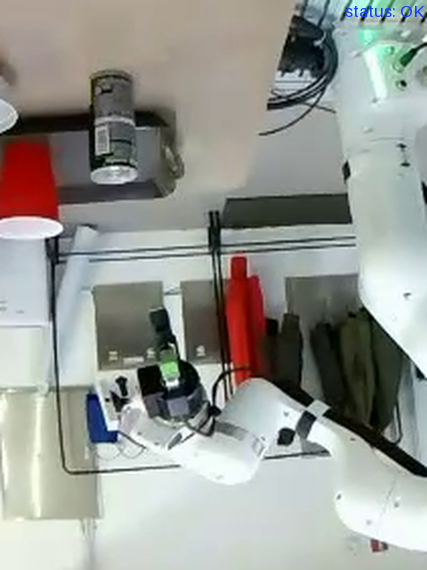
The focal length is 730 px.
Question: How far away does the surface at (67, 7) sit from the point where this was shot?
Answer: Roughly 0.64 metres

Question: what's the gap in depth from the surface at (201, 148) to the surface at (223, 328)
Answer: Roughly 3.48 metres

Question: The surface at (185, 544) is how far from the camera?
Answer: Roughly 4.25 metres

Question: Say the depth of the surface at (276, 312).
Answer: Roughly 4.45 metres

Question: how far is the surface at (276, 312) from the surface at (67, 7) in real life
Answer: Roughly 3.87 metres

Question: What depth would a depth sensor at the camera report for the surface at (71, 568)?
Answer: Roughly 4.29 metres

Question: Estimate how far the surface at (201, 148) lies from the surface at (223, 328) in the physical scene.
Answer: Roughly 3.51 metres

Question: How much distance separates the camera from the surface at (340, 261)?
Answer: Roughly 4.46 metres

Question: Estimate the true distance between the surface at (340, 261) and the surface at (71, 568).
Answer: Roughly 2.55 metres

